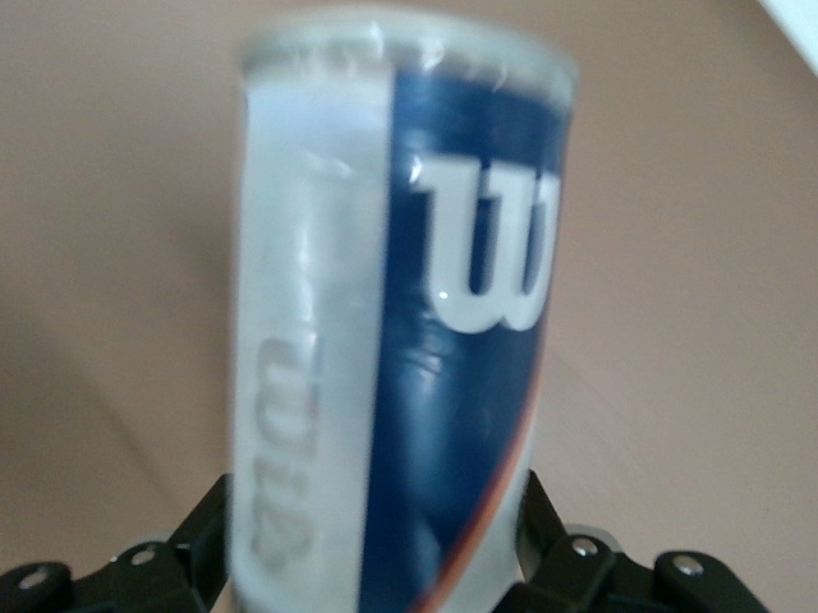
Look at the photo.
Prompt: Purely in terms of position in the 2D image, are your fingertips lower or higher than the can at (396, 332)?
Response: lower

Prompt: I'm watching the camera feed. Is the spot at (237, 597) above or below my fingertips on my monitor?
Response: below

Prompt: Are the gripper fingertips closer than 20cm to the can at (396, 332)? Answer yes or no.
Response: yes

